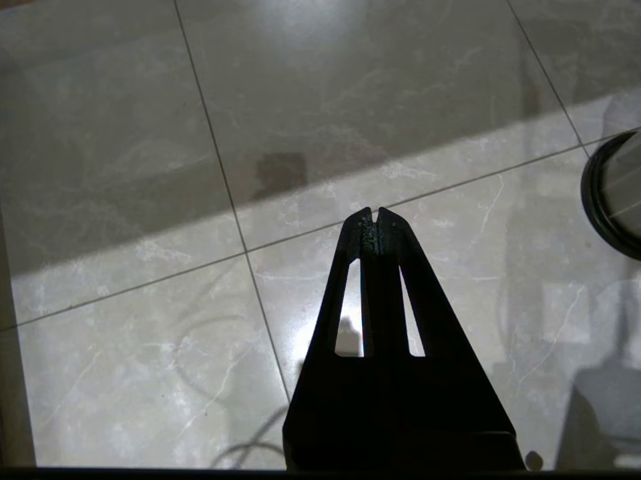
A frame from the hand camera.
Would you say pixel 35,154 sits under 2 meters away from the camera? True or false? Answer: true
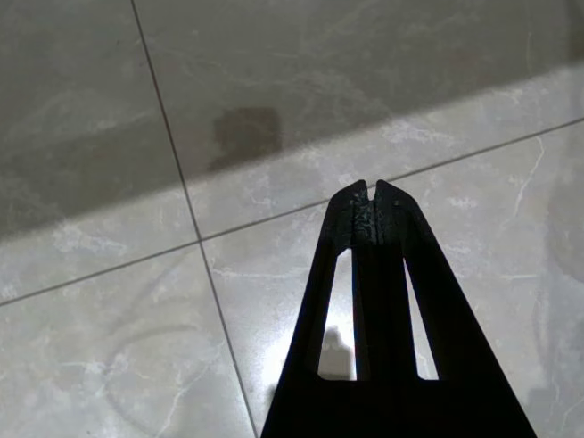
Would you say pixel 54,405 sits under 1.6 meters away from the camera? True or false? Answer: true
